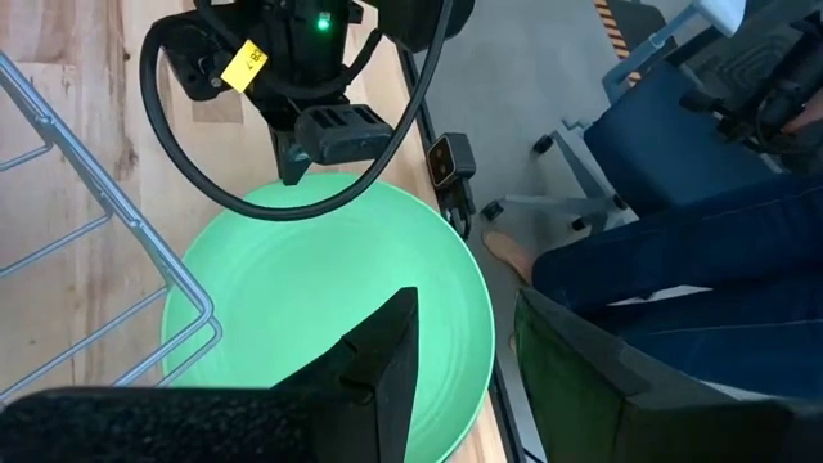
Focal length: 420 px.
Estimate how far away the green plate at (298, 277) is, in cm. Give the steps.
True size ≈ 25.1 cm
Opposite edges: (185, 253), (492, 354)
Size in pixels = √((492 - 185)² + (354 - 253)²) = 323 px
Distance = focal length · true size / size in pixels = 420 · 25.1 / 323 = 32.6 cm
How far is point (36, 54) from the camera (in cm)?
35.2
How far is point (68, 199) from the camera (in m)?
0.322
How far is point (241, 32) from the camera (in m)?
0.236
